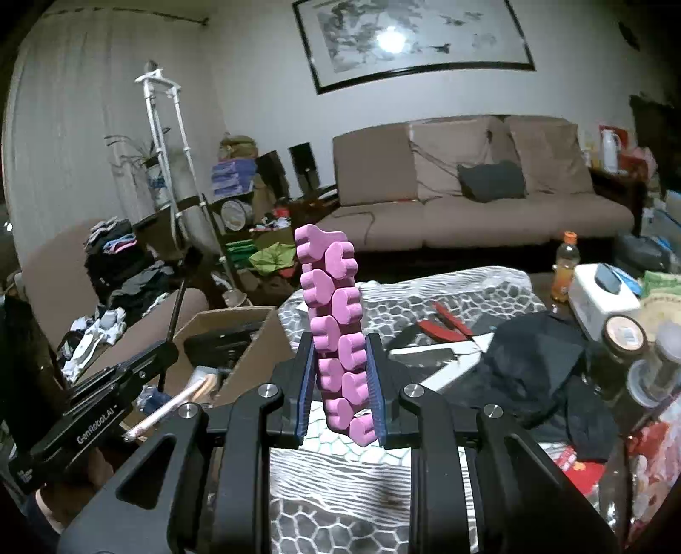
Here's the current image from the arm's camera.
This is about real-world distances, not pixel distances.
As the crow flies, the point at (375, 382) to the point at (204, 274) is 42.4 in.
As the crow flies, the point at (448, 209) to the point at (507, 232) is 13.3 in.
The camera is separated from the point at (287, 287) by 63.9 in.
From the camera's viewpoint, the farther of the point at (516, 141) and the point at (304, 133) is the point at (304, 133).
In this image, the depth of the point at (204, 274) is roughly 39.4 in.
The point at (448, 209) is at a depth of 47.4 in.
